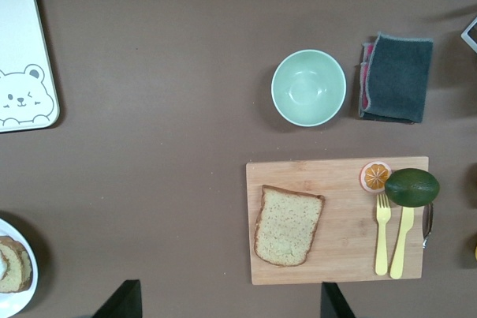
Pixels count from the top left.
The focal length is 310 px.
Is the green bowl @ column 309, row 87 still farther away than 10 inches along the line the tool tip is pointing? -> Yes.
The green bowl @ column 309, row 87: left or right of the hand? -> Right.
